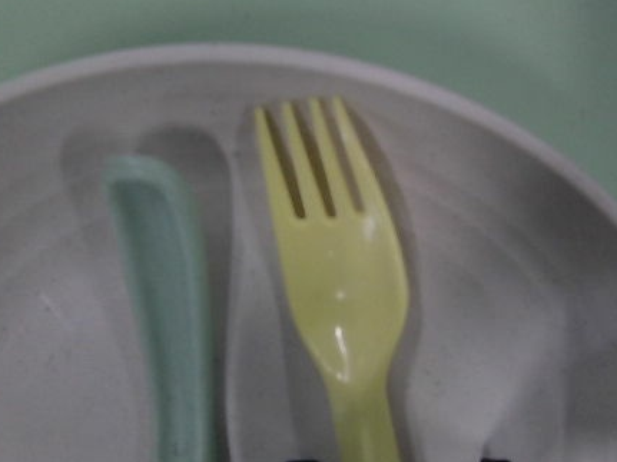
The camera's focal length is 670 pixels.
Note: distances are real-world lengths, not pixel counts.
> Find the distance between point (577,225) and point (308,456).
Estimated: 0.077 m.
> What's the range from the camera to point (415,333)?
Around 0.141 m.
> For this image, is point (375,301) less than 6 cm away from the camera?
No
